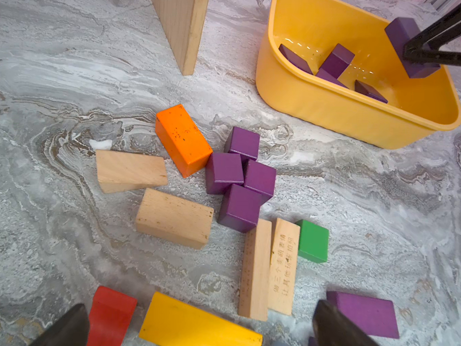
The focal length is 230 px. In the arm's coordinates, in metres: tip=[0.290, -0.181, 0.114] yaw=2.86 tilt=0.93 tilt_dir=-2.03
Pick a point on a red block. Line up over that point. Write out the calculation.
Red block: at (112, 310)
Spot straight below the gripper: (174, 306)
Offset right in the image: about -0.043 m
Offset up in the image: about -0.001 m
Image right, in the arm's axes = (cos(yaw), sin(yaw)) = (cos(2.86), sin(2.86)) = (-0.961, 0.278)
Image up, in the arm's axes = (-sin(yaw), cos(yaw)) = (-0.278, -0.961)
Move = offset right * image right + offset up * image up = -0.043 * (-0.961, 0.278) + (-0.001) * (-0.278, -0.961) = (0.042, -0.011) m
Target = tip + move = (0.290, -0.181) + (0.042, -0.011) = (0.332, -0.192) m
Distance to move = sqrt(0.042^2 + (-0.011)^2) = 0.043 m
Lined up before the move (within 0.02 m)? 0.043 >= 0.02, so no
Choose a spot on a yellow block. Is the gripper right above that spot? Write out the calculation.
Yellow block: at (185, 329)
Spot straight below the gripper: (174, 306)
Offset right in the image: about 0.008 m
Offset up in the image: about -0.014 m
Image right, in the arm's axes = (cos(yaw), sin(yaw)) = (cos(2.86), sin(2.86)) = (-0.961, 0.278)
Image up, in the arm's axes = (-sin(yaw), cos(yaw)) = (-0.278, -0.961)
Move = offset right * image right + offset up * image up = 0.008 * (-0.961, 0.278) + (-0.014) * (-0.278, -0.961) = (-0.004, 0.016) m
Target = tip + move = (0.290, -0.181) + (-0.004, 0.016) = (0.286, -0.165) m
Distance to move = sqrt((-0.004)^2 + 0.016^2) = 0.016 m
Lined up (within 0.02 m)? 0.016 < 0.02, so yes
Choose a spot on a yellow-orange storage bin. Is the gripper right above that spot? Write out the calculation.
Yellow-orange storage bin: at (312, 22)
Spot straight below the gripper: (174, 306)
Offset right in the image: about 0.176 m
Offset up in the image: about 0.337 m
Image right, in the arm's axes = (cos(yaw), sin(yaw)) = (cos(2.86), sin(2.86)) = (-0.961, 0.278)
Image up, in the arm's axes = (-sin(yaw), cos(yaw)) = (-0.278, -0.961)
Move = offset right * image right + offset up * image up = 0.176 * (-0.961, 0.278) + 0.337 * (-0.278, -0.961) = (-0.263, -0.275) m
Target = tip + move = (0.290, -0.181) + (-0.263, -0.275) = (0.027, -0.456) m
Distance to move = sqrt((-0.263)^2 + (-0.275)^2) = 0.381 m
Lined up (within 0.02 m)? 0.381 >= 0.02, so no
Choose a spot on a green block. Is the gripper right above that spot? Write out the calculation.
Green block: at (314, 234)
Spot straight below the gripper: (174, 306)
Offset right in the image: about 0.133 m
Offset up in the image: about 0.057 m
Image right, in the arm's axes = (cos(yaw), sin(yaw)) = (cos(2.86), sin(2.86)) = (-0.961, 0.278)
Image up, in the arm's axes = (-sin(yaw), cos(yaw)) = (-0.278, -0.961)
Move = offset right * image right + offset up * image up = 0.133 * (-0.961, 0.278) + 0.057 * (-0.278, -0.961) = (-0.144, -0.018) m
Target = tip + move = (0.290, -0.181) + (-0.144, -0.018) = (0.146, -0.199) m
Distance to move = sqrt((-0.144)^2 + (-0.018)^2) = 0.145 m
Lined up (within 0.02 m)? 0.145 >= 0.02, so no
